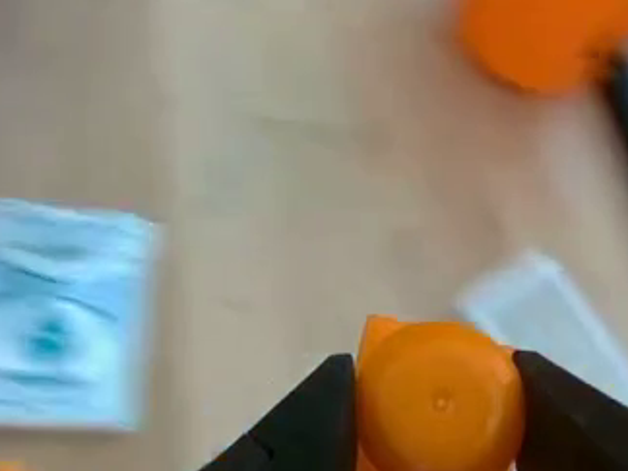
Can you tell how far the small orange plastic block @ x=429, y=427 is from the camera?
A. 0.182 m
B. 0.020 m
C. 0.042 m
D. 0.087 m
D.
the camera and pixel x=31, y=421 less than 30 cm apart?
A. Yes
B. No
A.
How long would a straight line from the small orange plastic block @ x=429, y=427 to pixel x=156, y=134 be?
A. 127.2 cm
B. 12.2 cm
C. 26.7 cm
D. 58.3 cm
C.
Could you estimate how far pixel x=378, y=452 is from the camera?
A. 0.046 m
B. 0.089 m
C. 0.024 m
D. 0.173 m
B.
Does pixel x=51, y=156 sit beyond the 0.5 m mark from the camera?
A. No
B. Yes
A.
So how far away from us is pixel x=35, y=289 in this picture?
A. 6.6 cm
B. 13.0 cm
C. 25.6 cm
C.
